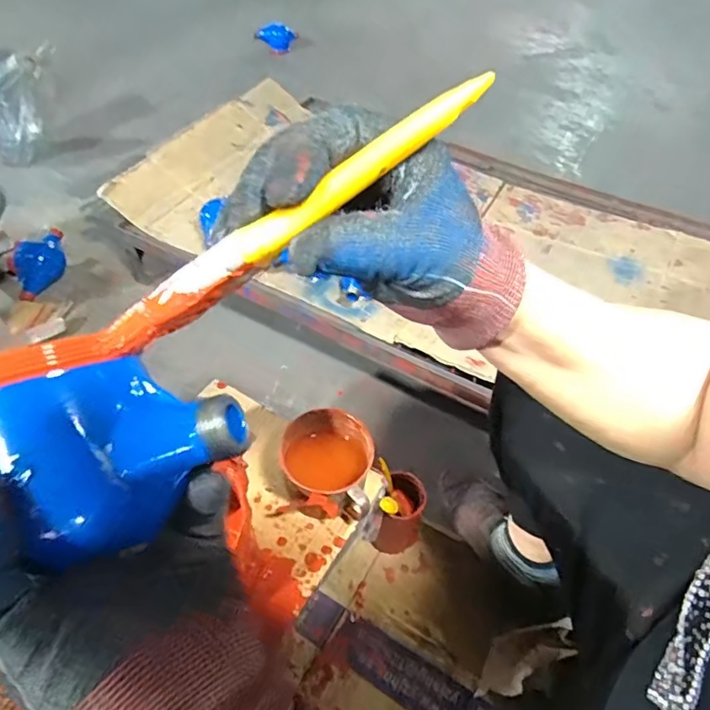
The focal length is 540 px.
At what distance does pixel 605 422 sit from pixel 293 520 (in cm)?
35.4

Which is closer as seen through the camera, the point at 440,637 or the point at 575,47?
the point at 440,637

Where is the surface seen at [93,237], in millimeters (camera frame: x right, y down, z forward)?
(-622, -279, 1298)

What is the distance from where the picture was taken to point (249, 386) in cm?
100.3

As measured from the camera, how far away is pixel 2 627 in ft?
0.560

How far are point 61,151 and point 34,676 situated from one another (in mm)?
1641

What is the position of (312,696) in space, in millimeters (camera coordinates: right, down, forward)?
(-53, 421, 667)

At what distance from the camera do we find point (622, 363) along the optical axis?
327mm

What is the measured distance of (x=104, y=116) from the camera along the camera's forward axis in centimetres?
168.0

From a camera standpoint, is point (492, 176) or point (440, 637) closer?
point (440, 637)

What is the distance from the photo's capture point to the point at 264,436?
0.642 meters

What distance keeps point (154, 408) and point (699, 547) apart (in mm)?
396

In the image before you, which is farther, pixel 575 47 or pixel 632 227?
pixel 575 47

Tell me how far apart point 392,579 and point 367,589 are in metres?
0.038

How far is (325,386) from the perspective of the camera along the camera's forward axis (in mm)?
1004

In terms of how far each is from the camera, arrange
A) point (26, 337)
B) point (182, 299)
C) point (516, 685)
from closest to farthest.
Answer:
point (182, 299)
point (516, 685)
point (26, 337)

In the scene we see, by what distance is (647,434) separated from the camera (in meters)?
0.344

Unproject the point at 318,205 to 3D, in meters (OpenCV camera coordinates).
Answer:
(-0.014, -0.058, 0.212)

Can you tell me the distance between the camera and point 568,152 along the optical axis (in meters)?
1.744

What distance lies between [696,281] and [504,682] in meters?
0.847

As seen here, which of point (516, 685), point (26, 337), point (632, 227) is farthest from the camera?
point (632, 227)

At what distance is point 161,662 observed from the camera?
0.613 feet

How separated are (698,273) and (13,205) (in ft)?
4.956
